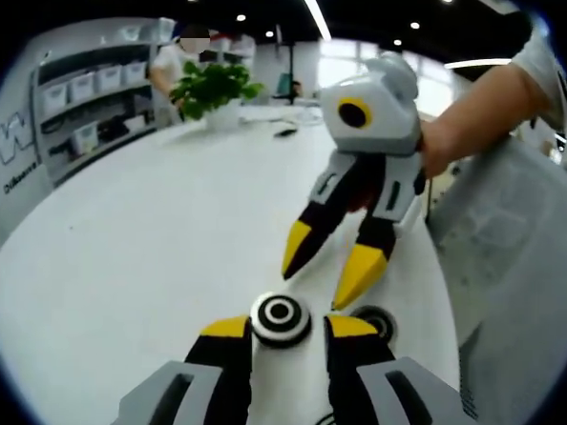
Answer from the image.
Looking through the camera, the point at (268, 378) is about 10 cm away.
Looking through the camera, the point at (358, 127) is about 14 cm away.
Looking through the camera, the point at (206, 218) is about 25 cm away.
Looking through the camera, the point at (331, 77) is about 382 cm away.
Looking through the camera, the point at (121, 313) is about 13 cm away.
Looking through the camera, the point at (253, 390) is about 9 cm away.
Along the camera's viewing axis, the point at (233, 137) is 62 cm out.
